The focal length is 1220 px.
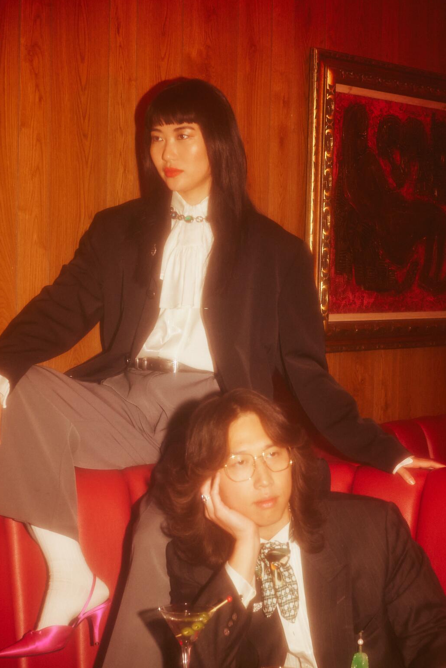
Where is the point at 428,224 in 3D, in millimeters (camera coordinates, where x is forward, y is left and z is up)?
(4623, -777, 413)

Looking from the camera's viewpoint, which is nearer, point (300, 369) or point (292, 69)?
point (300, 369)

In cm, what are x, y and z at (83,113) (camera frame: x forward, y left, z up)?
(341, 39, 61)

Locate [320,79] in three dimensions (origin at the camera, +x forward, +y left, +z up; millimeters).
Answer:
(4118, -328, 855)

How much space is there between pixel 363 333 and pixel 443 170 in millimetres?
789

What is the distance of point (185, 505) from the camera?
2.57 m

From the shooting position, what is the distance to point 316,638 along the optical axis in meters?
2.49

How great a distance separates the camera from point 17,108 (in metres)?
3.24

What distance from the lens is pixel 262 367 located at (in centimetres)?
334

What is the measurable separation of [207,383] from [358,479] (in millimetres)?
474

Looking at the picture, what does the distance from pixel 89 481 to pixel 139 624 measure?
0.50 metres

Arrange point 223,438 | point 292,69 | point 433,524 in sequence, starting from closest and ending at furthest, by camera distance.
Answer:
point 223,438 < point 433,524 < point 292,69

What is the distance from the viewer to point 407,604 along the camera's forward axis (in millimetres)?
2513

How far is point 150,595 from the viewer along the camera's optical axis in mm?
2671

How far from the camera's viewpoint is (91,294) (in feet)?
10.8

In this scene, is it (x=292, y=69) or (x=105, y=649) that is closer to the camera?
(x=105, y=649)

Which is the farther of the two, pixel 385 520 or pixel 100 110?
pixel 100 110

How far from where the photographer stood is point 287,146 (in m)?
4.06

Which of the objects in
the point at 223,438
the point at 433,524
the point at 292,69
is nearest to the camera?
the point at 223,438

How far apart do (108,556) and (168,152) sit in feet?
3.54

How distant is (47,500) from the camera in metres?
2.83

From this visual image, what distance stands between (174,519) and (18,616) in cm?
53

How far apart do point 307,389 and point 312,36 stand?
140cm
